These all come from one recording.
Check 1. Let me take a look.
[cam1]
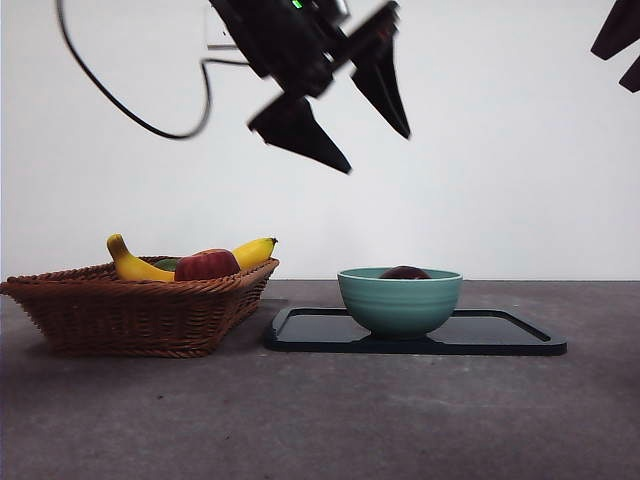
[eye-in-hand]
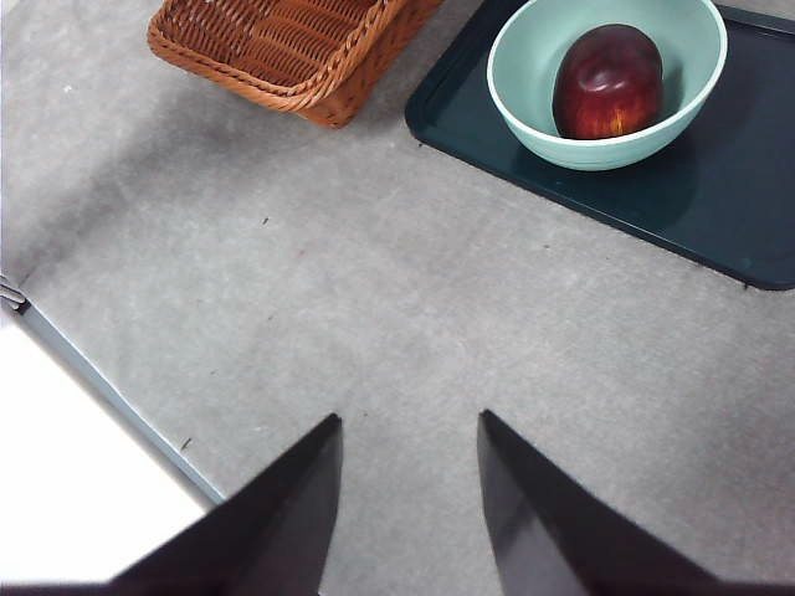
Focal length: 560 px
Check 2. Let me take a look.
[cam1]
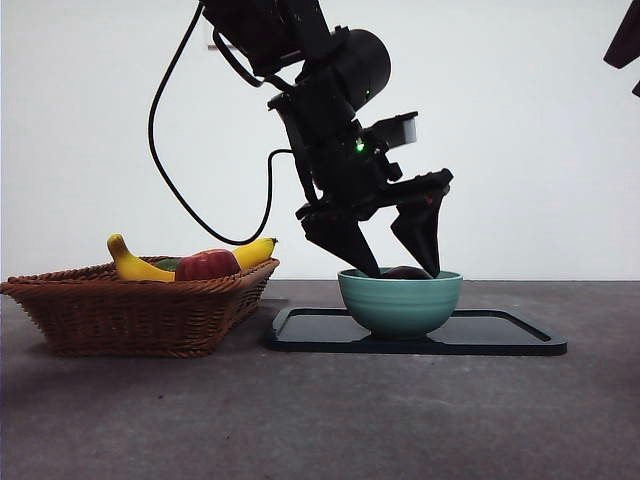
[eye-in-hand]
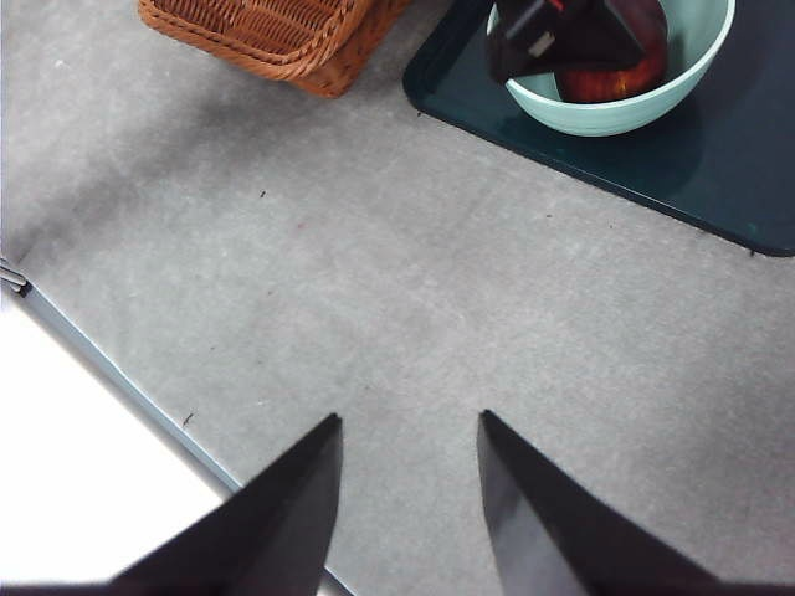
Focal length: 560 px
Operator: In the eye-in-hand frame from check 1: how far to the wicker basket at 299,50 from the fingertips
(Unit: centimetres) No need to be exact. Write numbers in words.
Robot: forty centimetres
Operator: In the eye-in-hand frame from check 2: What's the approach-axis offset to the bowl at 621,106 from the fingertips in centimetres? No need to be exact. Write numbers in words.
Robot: eighteen centimetres
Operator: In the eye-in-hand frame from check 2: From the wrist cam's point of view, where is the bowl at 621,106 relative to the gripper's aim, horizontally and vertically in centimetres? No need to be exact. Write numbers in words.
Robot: right by ten centimetres, then up by six centimetres
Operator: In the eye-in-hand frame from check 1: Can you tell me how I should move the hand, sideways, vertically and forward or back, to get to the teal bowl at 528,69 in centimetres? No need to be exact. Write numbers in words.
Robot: right by seven centimetres, then up by eight centimetres, then forward by twenty-seven centimetres
